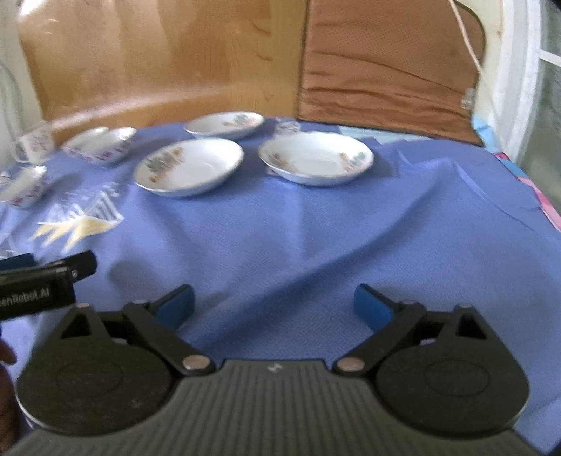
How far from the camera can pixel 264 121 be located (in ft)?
1.304

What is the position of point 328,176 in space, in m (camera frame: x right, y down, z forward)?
(0.046, -0.041, 0.209)

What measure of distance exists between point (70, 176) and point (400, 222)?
1.393 feet

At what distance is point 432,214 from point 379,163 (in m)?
0.086

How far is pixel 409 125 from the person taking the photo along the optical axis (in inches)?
14.67

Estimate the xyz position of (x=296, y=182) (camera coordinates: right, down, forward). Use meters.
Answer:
(0.021, -0.038, 0.226)

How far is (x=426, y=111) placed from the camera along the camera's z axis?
400 mm

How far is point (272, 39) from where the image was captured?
0.379m

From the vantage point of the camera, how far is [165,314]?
97 mm

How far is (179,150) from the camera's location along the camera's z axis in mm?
285

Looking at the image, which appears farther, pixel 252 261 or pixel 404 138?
pixel 404 138

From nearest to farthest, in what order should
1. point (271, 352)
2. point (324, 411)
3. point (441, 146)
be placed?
point (324, 411) < point (271, 352) < point (441, 146)

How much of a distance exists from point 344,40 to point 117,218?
0.432 meters

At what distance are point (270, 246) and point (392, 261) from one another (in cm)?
8.2

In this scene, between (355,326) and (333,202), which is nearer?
(355,326)

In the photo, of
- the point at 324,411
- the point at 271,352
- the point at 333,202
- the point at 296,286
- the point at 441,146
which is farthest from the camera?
the point at 441,146

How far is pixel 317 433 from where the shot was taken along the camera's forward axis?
3.6 cm

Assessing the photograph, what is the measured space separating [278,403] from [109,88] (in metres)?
0.643

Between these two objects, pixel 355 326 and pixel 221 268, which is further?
pixel 221 268

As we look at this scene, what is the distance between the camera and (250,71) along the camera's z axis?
42.1 cm

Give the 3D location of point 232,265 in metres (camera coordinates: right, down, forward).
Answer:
(-0.025, 0.025, 0.164)

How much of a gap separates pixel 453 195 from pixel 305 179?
14.3 centimetres

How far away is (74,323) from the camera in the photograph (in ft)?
0.214
